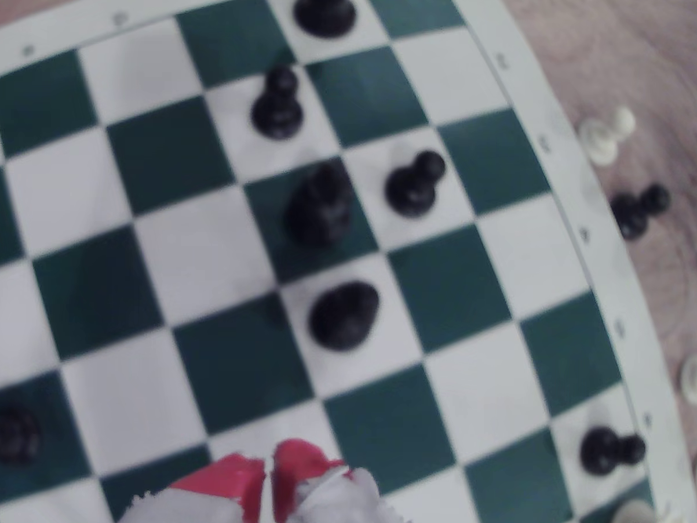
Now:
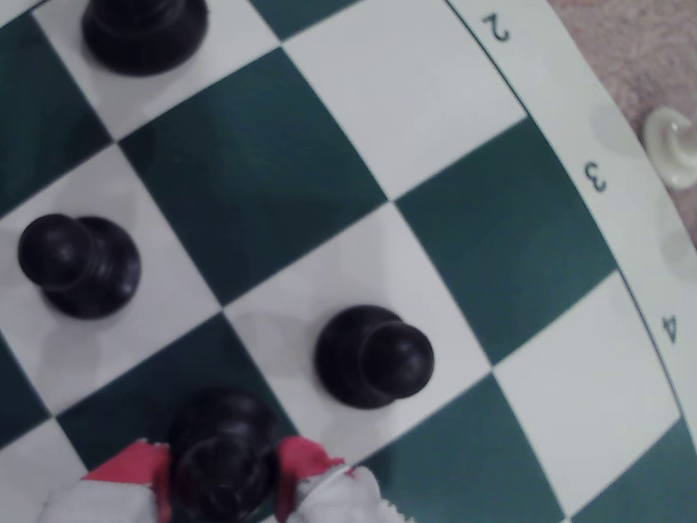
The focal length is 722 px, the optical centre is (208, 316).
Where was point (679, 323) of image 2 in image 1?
[591, 234]
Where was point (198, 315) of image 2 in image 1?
[326, 153]
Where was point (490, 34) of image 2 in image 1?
[498, 65]
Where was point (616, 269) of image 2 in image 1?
[551, 193]
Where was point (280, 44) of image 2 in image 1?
[389, 44]
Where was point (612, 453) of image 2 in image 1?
[543, 292]
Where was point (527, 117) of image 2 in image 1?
[510, 107]
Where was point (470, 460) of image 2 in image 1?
[458, 265]
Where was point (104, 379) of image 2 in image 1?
[269, 172]
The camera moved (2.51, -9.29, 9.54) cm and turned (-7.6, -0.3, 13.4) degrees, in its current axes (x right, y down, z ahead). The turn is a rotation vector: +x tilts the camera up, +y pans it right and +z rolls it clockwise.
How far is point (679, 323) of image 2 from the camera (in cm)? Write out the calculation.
In image 1: (591, 234)
Lens distortion: too large to triangulate
Depth by eye ≈ 12.3 cm
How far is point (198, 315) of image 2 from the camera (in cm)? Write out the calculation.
In image 1: (326, 153)
Lens distortion: small
Corrected for the turn = (326, 153) rotated by (7.6, 0.3, -13.4) degrees = (281, 24)
Disparity in y = 24 - 315 = -291 px
Pixels from centre = 24 - 316 = -292 px
Depth = (focal length × move down - pixels from centre × move ahead) / disparity = (722 × (-9.29) - (-292) × 9.54) / (-291) = (-6707.38 - (-2785.68)) / (-291) = -3921.7 / (-291) = 13.5 cm
